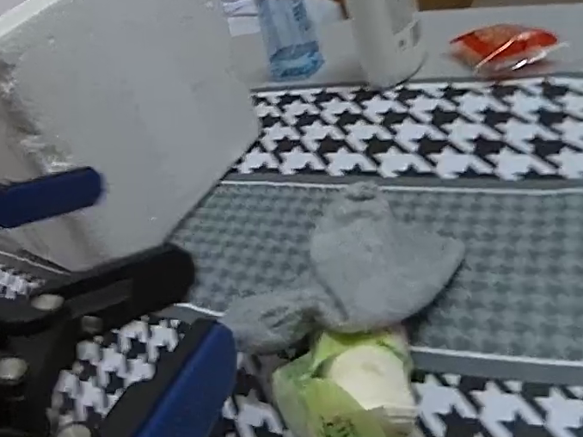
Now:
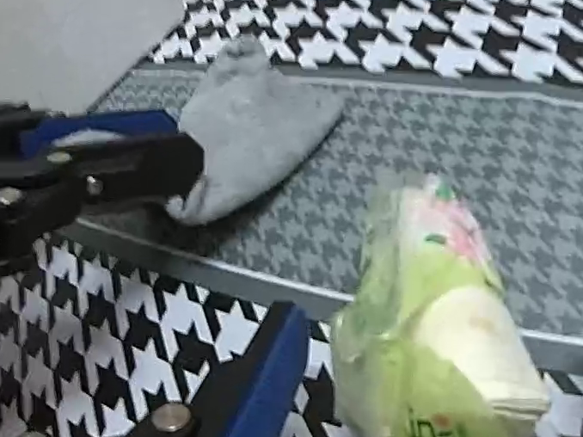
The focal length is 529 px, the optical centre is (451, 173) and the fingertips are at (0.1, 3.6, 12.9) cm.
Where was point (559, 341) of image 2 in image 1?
out of view
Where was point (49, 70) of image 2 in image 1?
[153, 179]
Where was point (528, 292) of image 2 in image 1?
out of view
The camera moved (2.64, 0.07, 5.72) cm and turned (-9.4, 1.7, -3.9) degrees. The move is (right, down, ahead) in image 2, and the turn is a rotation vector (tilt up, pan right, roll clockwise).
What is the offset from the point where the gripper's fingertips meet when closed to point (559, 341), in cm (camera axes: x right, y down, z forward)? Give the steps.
Match in image 1: out of view, so can't triangulate
Depth: about 14.0 cm
Right of the camera: about 3.0 cm
Down from the camera: about 4.7 cm
Offset = (right, down, depth) - fingertips = (3.0, 4.7, 14.0) - (0.1, 3.6, 12.9) = (2.9, 1.1, 1.1) cm
Between the fingers? maybe
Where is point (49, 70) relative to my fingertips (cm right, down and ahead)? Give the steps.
Match in image 1: (153, 179)
Lens distortion: too large to triangulate
Depth: about 21.4 cm
Right of the camera: about -21.1 cm
Down from the camera: about -5.4 cm
Offset = (right, down, depth) - fingertips = (-21.1, -5.4, 21.4) - (0.1, 3.6, 12.9) = (-21.2, -9.0, 8.5) cm
Between the fingers? no
